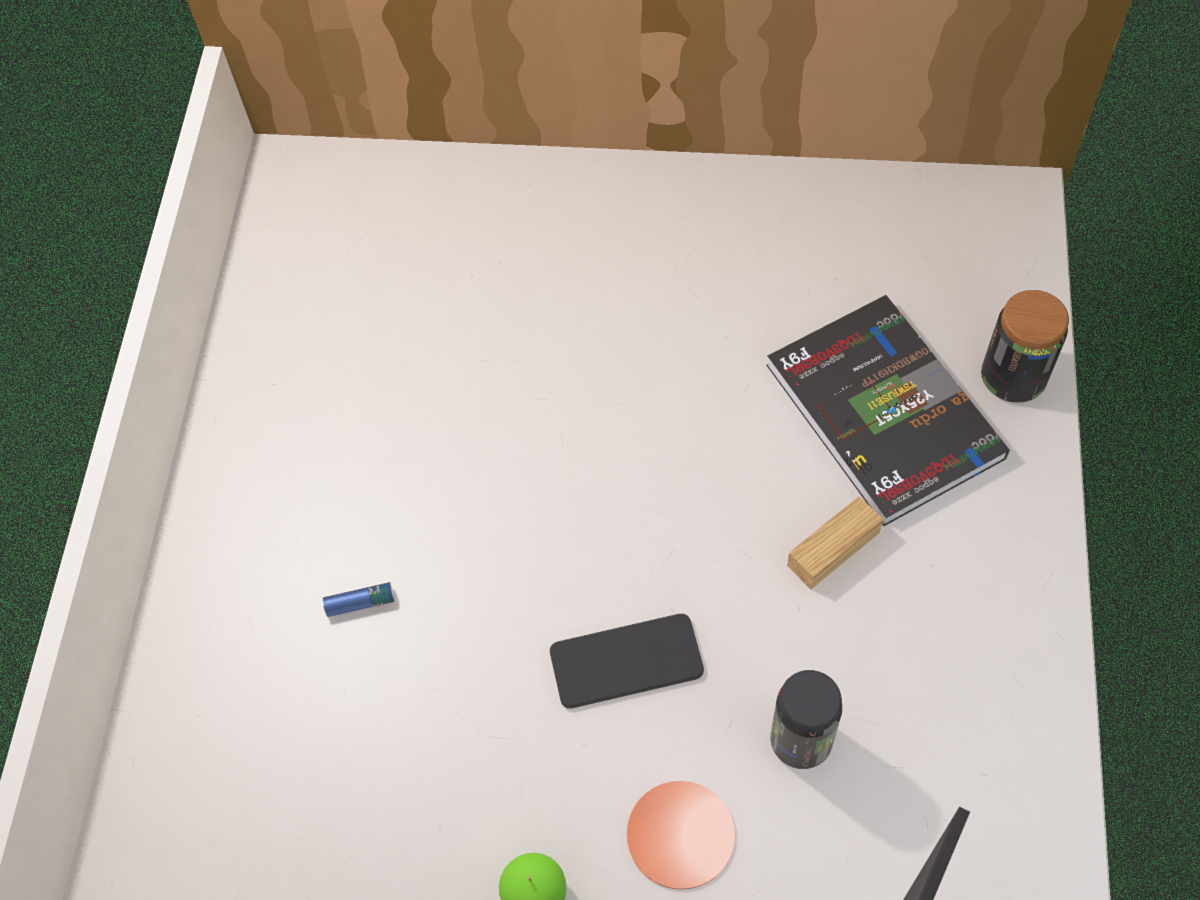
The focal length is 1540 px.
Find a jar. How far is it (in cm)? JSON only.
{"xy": [806, 719], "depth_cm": 136.6}
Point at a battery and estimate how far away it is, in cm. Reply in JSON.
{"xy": [358, 599], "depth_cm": 155.1}
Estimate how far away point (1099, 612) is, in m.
2.445
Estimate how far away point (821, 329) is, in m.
1.679
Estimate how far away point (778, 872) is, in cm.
142.4
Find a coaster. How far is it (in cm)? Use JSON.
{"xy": [680, 835], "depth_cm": 144.0}
